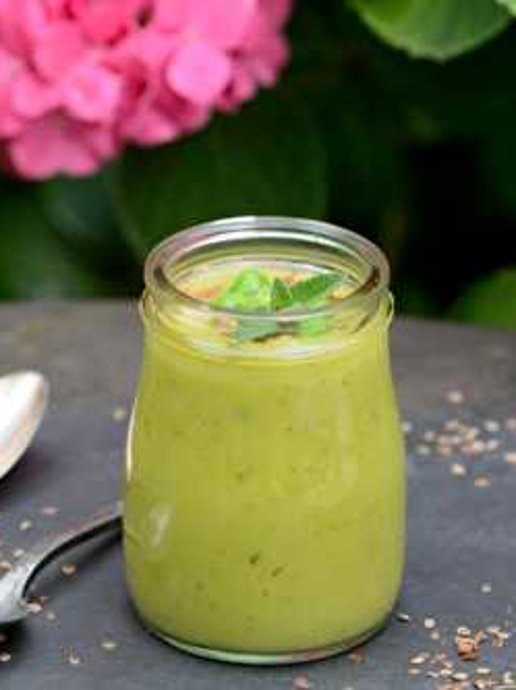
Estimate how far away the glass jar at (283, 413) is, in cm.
75.5
